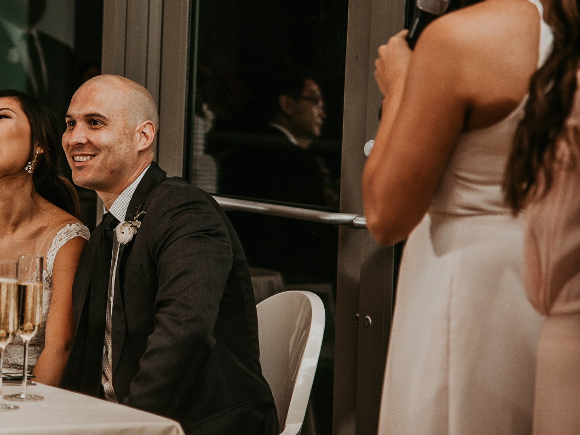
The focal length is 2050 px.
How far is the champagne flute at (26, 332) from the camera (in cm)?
336.2
